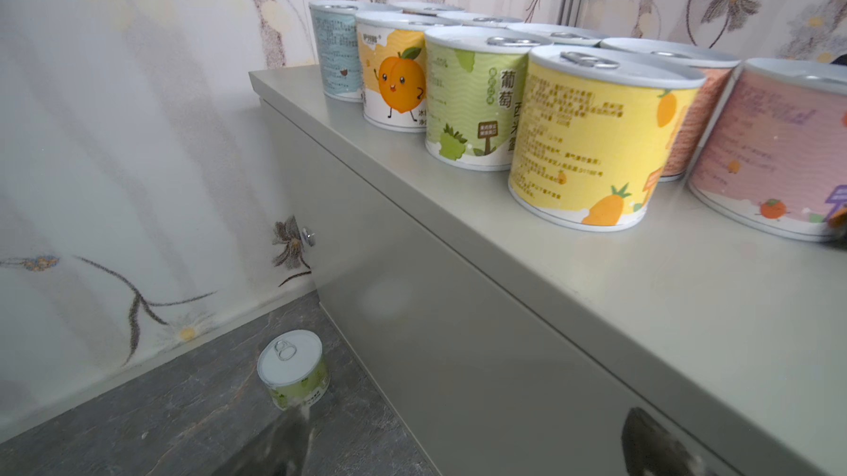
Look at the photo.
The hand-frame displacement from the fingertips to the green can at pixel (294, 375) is 0.205 metres to the left, 0.229 metres down and 0.218 metres forward.
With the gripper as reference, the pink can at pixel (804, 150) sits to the right.
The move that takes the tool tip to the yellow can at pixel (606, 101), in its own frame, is 0.055 metres to the right, 0.077 metres up and 0.065 metres forward.
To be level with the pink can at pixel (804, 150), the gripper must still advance 0.076 metres.
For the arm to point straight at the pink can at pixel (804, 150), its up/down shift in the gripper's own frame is 0.057 metres up.
